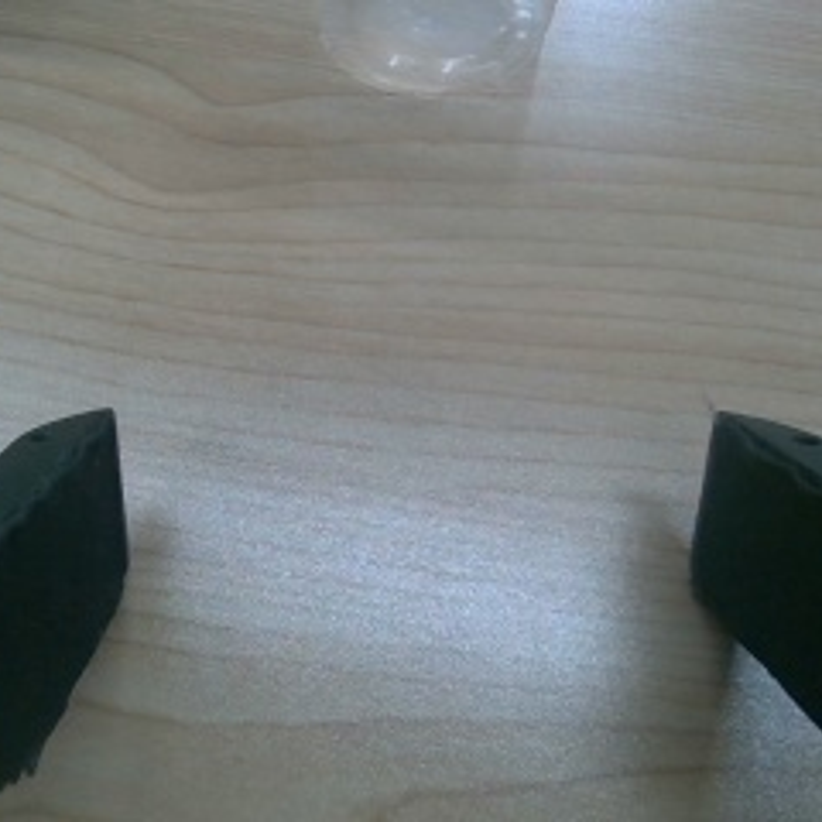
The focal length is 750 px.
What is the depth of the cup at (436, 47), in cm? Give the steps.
Actual span ≈ 4.5 cm
Edges: (327, 47), (539, 47)
Apparent span = 539 - 327 = 212 px
Distance from the camera = focal length · actual span / apparent span = 750 · 4.5 / 212 = 15.9 cm
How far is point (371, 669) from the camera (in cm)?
9.7
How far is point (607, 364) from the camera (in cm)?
11.9
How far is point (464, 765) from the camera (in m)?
0.092
